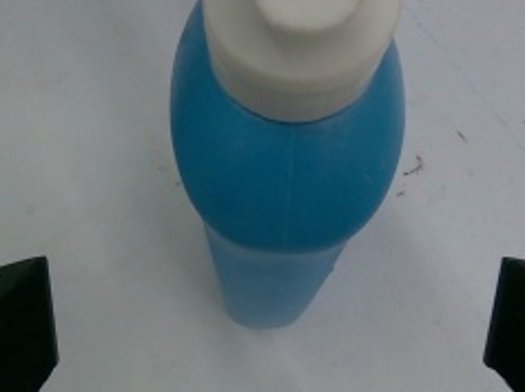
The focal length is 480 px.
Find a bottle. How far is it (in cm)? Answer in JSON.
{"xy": [289, 98], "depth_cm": 8.0}
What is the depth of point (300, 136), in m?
0.090
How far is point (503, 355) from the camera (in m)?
0.094
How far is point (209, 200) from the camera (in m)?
0.102
